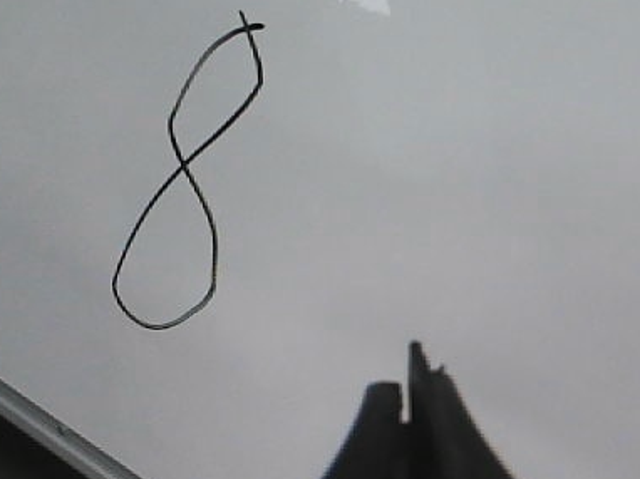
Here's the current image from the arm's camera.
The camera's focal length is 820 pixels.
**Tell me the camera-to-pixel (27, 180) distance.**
~49.4 cm

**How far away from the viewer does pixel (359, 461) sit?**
~9.0 cm

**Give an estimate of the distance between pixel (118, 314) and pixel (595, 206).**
~26.6 cm

